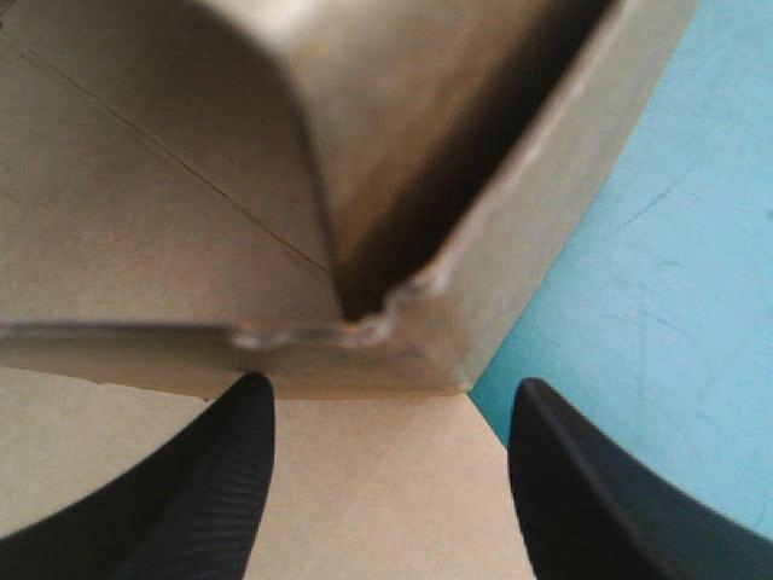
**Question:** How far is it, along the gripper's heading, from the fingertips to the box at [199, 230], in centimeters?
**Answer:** 14.2 cm

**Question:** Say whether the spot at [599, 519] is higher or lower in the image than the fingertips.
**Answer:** lower

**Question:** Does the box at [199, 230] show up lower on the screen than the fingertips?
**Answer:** no

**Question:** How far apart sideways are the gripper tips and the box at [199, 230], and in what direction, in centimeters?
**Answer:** 8.2 cm left

